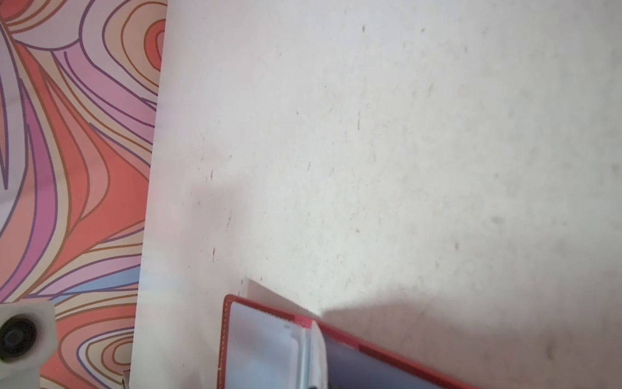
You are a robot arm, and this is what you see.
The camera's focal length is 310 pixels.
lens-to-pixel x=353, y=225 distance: 12 centimeters
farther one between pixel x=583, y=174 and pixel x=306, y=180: pixel x=306, y=180
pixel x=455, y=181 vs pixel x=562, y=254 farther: pixel x=455, y=181
